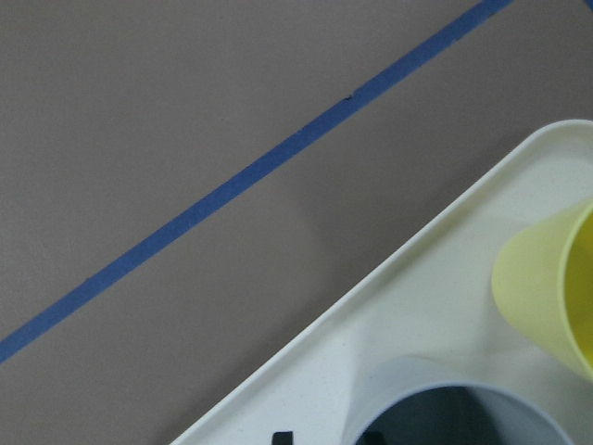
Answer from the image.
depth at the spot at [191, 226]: 23 centimetres
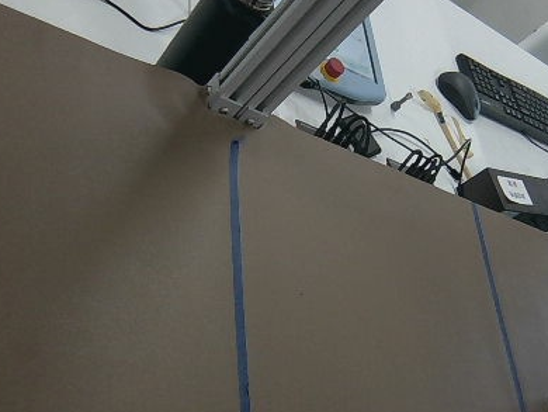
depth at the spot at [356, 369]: 63 centimetres
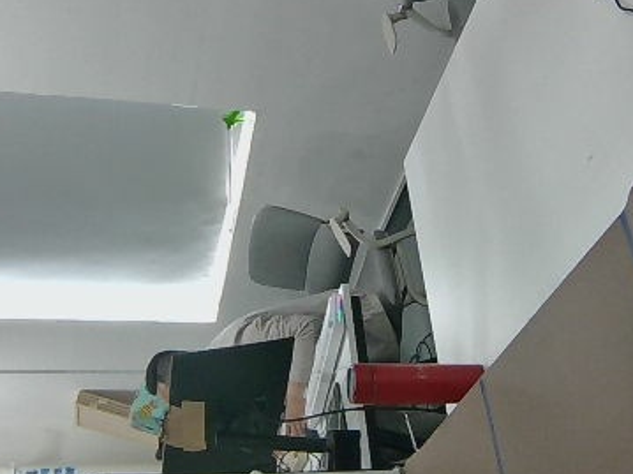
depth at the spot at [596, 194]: 103 centimetres
